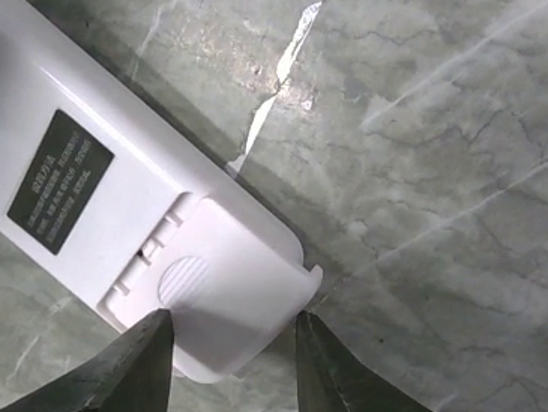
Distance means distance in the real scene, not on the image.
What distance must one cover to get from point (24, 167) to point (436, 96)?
99mm

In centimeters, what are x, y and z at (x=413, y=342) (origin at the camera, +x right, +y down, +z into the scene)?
(3.5, 3.4, 14.8)

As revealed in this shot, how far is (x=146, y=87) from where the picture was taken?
14.8 cm

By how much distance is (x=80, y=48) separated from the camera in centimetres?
14.4

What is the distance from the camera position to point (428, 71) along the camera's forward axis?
0.13m

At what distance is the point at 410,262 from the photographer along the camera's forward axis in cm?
14.2

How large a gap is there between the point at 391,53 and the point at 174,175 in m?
0.05

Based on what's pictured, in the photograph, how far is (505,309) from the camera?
0.14 metres

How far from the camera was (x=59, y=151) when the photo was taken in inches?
5.52

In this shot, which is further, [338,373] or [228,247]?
[228,247]

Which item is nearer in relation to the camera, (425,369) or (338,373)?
(338,373)

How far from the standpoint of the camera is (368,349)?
153mm

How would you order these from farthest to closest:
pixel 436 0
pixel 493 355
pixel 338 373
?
pixel 493 355 > pixel 436 0 > pixel 338 373

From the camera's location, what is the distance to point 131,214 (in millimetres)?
140

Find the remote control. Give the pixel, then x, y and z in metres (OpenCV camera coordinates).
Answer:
(62,179), at (-0.052, -0.006, 0.143)

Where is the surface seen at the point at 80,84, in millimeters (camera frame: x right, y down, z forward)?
(-44, -27, 135)

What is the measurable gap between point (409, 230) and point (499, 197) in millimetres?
21

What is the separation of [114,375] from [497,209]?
8.8 cm
